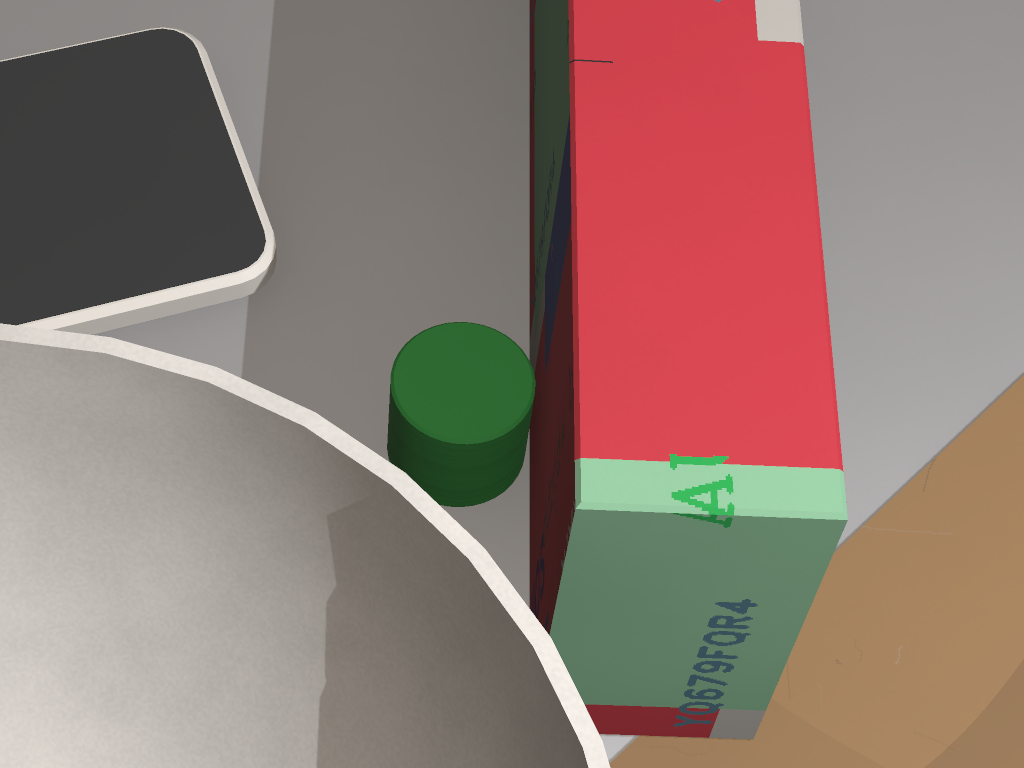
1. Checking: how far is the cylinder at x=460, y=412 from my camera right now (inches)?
15 inches
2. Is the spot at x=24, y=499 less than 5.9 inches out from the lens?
no
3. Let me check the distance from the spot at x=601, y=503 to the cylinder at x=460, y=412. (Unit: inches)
3 inches
